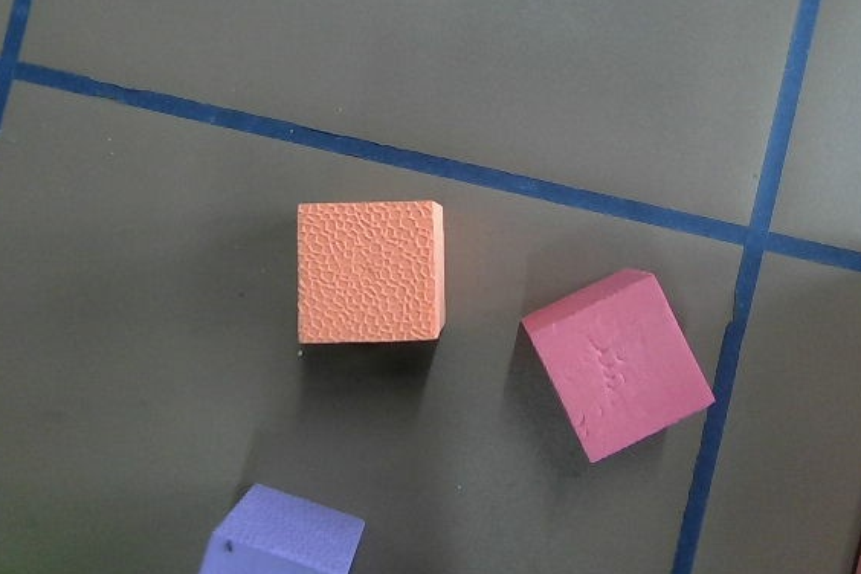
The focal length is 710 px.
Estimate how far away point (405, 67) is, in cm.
36.6
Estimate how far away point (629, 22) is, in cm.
36.5
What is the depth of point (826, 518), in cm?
35.7
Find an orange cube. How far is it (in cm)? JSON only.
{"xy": [370, 258], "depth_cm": 30.4}
